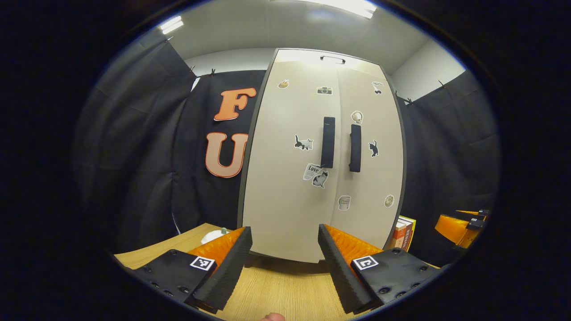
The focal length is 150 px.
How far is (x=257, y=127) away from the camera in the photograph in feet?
1.31

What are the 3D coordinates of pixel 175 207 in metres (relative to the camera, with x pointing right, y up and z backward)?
(-0.799, -0.367, -0.779)

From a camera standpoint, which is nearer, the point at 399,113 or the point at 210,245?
the point at 210,245

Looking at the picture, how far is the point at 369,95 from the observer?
14.91 inches

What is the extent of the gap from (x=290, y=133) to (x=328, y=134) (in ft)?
0.34

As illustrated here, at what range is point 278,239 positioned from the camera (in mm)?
358

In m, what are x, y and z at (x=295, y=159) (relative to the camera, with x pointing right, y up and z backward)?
(0.028, 0.011, -0.371)

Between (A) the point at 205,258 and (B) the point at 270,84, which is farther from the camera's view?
(B) the point at 270,84

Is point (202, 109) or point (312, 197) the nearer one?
point (312, 197)

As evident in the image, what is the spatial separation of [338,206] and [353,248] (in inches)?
11.31

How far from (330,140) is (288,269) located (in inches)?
21.59

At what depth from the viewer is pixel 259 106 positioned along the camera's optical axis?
16.23 inches

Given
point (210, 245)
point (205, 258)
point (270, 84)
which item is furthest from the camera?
point (270, 84)

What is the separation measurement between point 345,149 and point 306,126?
130mm

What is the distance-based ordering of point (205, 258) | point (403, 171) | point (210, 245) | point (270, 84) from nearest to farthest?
1. point (205, 258)
2. point (210, 245)
3. point (403, 171)
4. point (270, 84)

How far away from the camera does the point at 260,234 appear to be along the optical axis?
1.201 ft

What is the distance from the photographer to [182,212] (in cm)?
80.9

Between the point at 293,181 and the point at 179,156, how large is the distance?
3.021 feet

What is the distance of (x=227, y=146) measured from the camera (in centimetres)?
90.1

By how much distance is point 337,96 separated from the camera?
0.39 meters

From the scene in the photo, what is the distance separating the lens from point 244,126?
912 millimetres

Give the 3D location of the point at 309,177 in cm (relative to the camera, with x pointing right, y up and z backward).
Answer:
(6.4, -4.1, -36.0)

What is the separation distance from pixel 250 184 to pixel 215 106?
2.978ft
